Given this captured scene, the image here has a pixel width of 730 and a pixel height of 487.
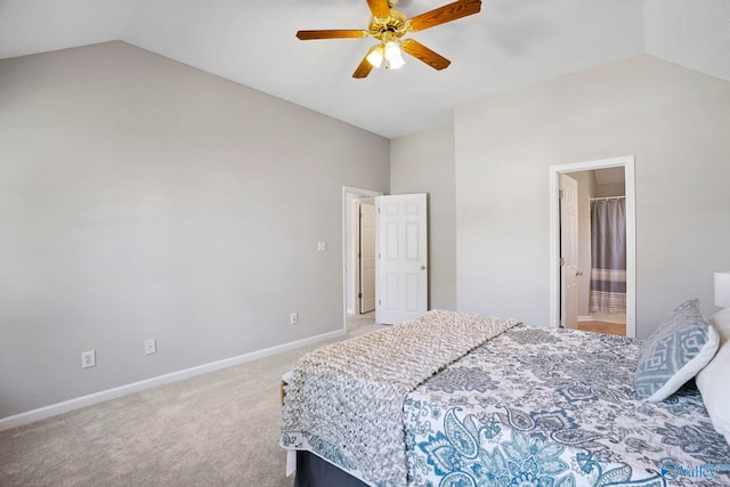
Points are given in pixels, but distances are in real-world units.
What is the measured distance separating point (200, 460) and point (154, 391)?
1202 mm

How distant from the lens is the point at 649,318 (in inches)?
113

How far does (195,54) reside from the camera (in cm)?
285

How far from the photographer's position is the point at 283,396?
1646 millimetres

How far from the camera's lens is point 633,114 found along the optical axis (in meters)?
2.94

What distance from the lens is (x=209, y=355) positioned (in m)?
3.18

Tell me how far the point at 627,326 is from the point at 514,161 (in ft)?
6.29

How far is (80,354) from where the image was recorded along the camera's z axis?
98.2 inches

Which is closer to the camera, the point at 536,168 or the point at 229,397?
the point at 229,397

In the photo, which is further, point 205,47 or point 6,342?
point 205,47

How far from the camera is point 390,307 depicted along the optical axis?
4941 mm

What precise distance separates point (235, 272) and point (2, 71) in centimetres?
216

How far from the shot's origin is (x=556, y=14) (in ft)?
7.69

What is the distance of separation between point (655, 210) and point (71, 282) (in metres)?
4.74

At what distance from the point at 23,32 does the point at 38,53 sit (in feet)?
1.01

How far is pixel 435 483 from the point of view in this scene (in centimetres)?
115

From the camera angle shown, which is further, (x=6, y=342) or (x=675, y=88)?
(x=675, y=88)

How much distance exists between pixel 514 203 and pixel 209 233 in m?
3.20

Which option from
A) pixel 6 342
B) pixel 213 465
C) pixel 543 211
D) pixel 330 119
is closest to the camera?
pixel 213 465

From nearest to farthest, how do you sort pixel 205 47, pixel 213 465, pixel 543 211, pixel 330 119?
1. pixel 213 465
2. pixel 205 47
3. pixel 543 211
4. pixel 330 119

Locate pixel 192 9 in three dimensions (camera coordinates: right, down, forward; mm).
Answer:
(-1196, -1618, 2273)

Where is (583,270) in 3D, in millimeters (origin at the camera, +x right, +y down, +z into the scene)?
(3404, 427, 5121)

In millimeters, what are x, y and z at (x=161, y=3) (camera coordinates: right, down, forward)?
(-1380, -1623, 2227)
